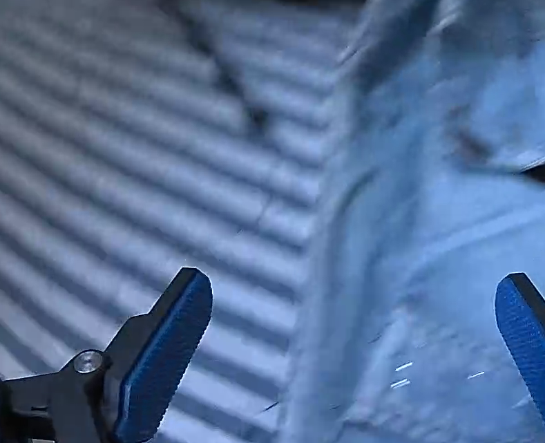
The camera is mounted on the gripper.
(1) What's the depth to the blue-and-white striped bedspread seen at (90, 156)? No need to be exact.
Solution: 22 cm.
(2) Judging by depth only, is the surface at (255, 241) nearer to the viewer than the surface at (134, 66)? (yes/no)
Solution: Yes.
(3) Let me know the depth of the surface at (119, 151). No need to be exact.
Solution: 22 cm.
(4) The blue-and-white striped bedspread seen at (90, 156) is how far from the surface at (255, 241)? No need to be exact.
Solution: 11 cm.
